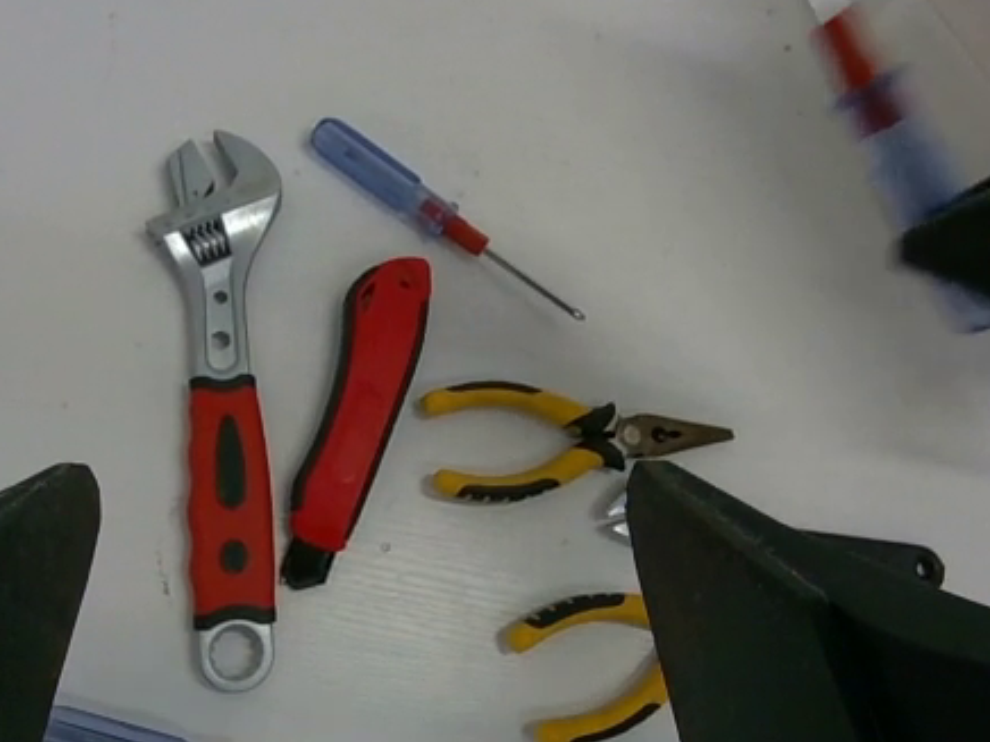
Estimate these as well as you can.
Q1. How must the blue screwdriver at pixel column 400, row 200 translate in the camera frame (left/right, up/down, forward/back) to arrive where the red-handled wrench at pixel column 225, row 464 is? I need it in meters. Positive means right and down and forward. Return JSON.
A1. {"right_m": -0.074, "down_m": 0.124, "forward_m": -0.062}

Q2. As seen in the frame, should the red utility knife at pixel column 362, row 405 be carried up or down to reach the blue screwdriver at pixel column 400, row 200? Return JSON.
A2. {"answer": "up"}

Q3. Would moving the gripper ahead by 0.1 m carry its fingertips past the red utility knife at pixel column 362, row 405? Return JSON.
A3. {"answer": false}

